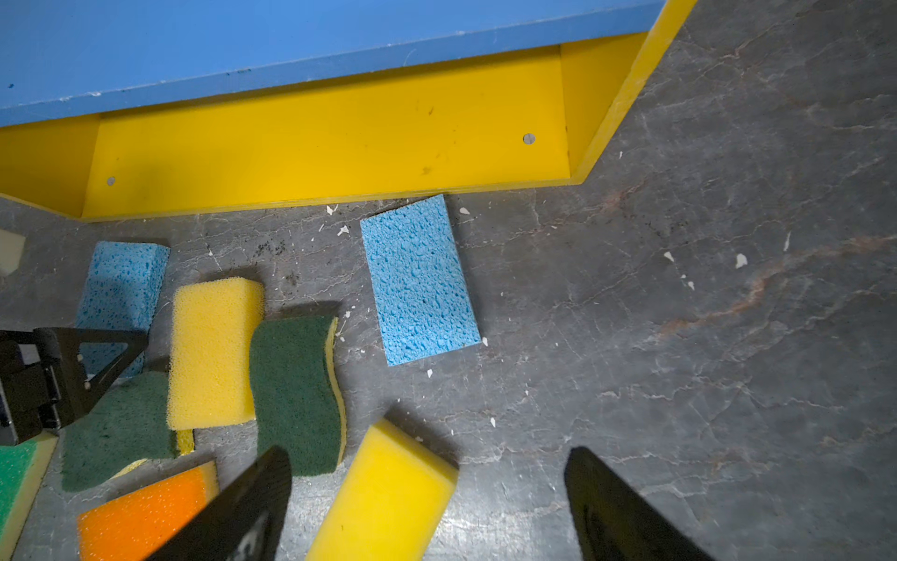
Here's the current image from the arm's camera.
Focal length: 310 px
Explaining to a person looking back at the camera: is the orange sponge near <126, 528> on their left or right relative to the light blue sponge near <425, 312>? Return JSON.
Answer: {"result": "right"}
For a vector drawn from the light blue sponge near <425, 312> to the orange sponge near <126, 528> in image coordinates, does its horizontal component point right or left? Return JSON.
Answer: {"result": "left"}
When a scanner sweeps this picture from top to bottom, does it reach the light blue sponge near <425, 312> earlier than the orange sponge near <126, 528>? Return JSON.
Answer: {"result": "yes"}
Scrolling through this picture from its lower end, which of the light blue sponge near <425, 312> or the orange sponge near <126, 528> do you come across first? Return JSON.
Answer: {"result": "the orange sponge"}
